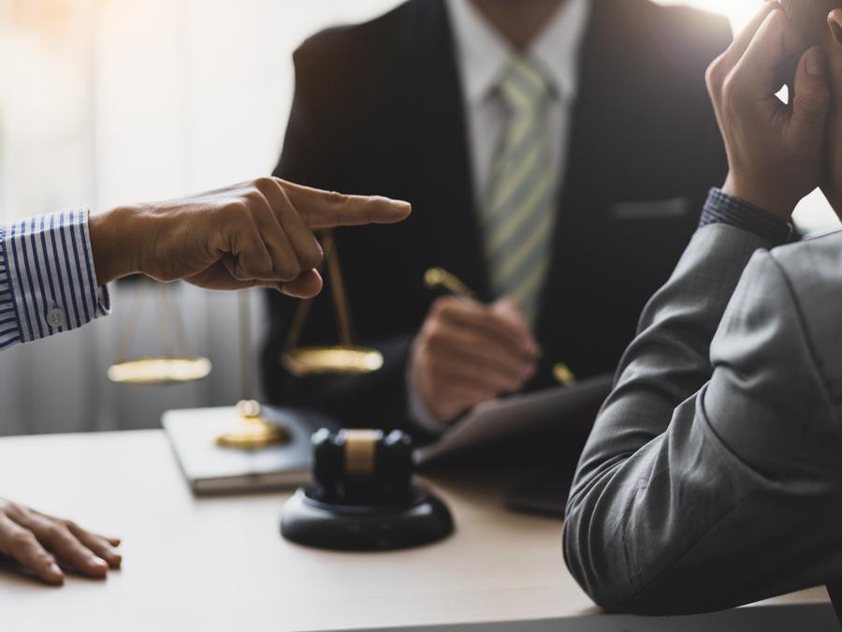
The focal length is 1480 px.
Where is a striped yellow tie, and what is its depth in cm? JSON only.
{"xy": [521, 191], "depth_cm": 174.0}
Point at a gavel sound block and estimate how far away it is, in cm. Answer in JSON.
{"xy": [363, 496], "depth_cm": 113.5}
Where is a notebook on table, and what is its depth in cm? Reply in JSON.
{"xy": [241, 462], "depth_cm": 125.6}
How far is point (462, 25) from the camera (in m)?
1.778
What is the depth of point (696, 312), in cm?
96.3
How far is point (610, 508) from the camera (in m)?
0.951
